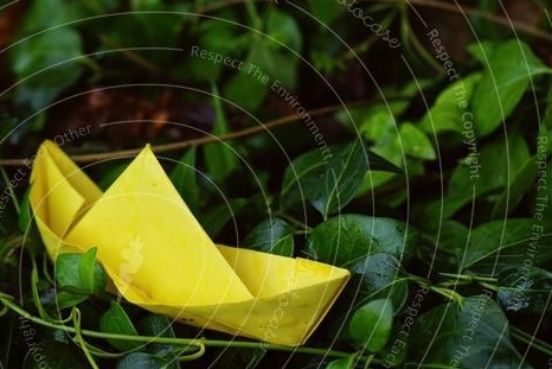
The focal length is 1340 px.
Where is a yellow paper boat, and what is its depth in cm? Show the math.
Pixel: (177, 253)
Edge pixels: (32, 182), (319, 322)
Apparent size = √((319 - 32)² + (322 - 182)²) = 319 px
Physical size ≈ 11.7 cm
Depth = focal length · physical size / apparent size = 1340 · 11.7 / 319 = 49.1 cm
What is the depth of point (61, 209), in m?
0.516
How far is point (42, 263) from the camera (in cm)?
52.9
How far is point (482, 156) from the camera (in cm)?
58.0
